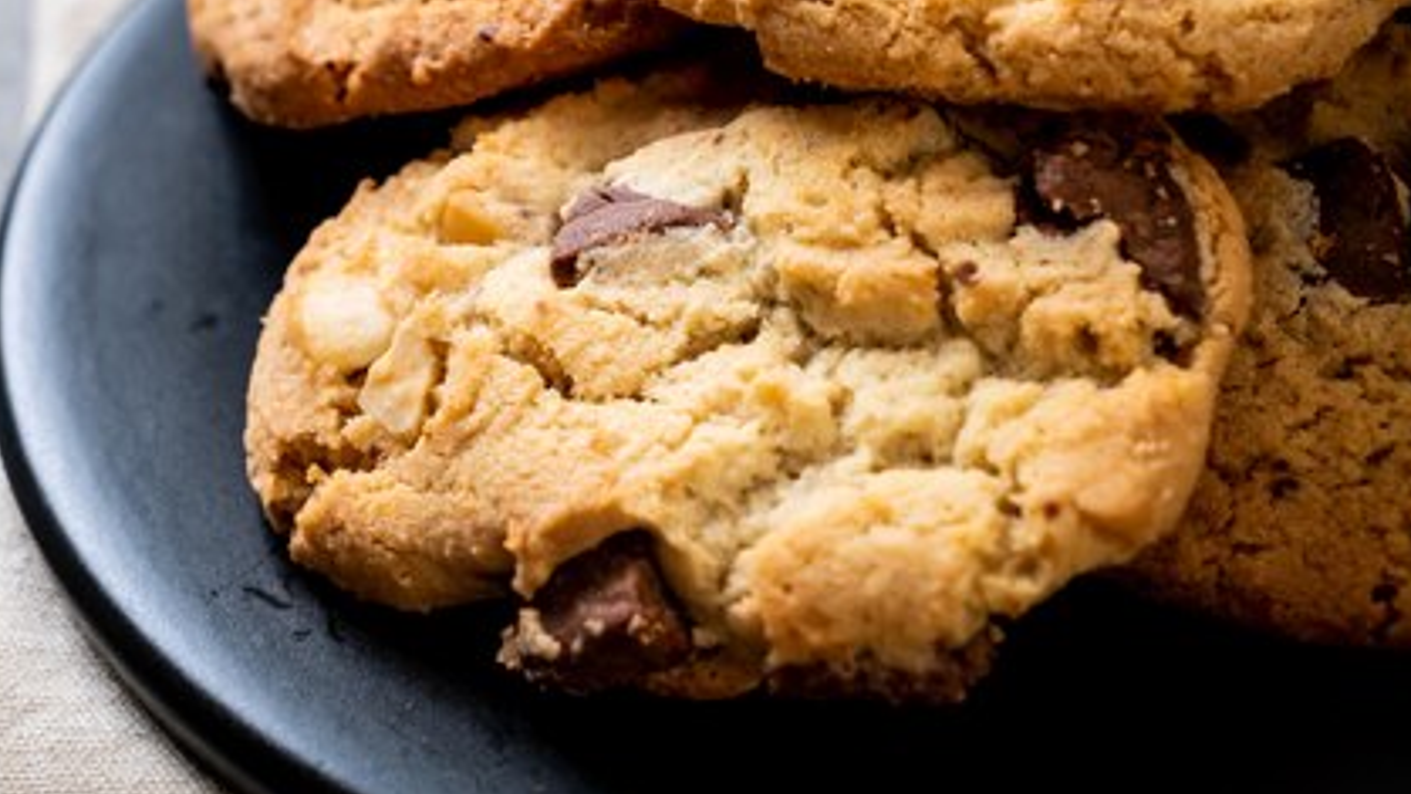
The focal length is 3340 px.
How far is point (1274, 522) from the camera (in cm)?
26.0
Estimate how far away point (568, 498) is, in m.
0.254
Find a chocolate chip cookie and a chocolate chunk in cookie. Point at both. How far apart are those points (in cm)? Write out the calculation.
Chocolate chip cookie: at (747, 380), depth ≈ 25.8 cm
Chocolate chunk in cookie: at (1125, 201), depth ≈ 25.6 cm
Gap in the image plane ≈ 3.2 cm
Depth gap = 25.8 − 25.6 = 0.2 cm
Total distance = √(gap in the image plane² + depth gap²) = √(3.2² + 0.2²) = 3.2 cm
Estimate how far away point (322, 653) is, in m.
0.270
